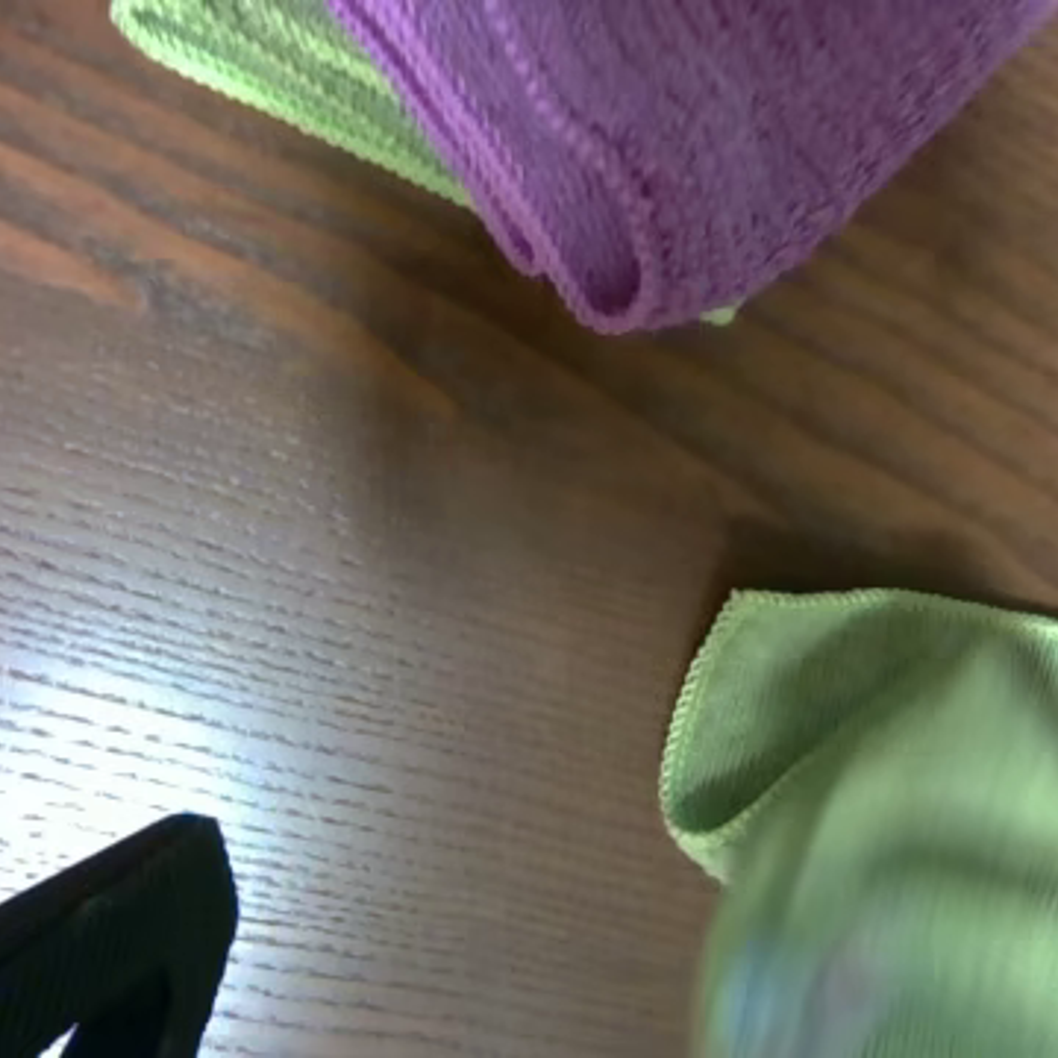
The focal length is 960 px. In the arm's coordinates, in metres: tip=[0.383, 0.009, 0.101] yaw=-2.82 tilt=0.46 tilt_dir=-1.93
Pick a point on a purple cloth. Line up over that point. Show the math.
Purple cloth: at (668, 133)
Spot straight below the gripper: (497, 635)
Error right in the picture ≈ 0.015 m
Error up in the picture ≈ 0.084 m
Picture right, in the arm's axes = (cos(yaw), sin(yaw)) = (cos(-2.82), sin(-2.82)) = (-0.949, -0.316)
Picture up, in the arm's axes = (-sin(yaw), cos(yaw)) = (0.316, -0.949)
Move = error right × picture right + error up × picture up = 0.015 × (-0.949, -0.316) + 0.084 × (0.316, -0.949) = (0.012, -0.084) m
New position = tip + move = (0.383, 0.009) + (0.012, -0.084) = (0.395, -0.075) m
Distance to move = √(0.012² + (-0.084)²) = 0.085 m
Already lined up (within 0.02 m)? 0.085 ≥ 0.02, so no
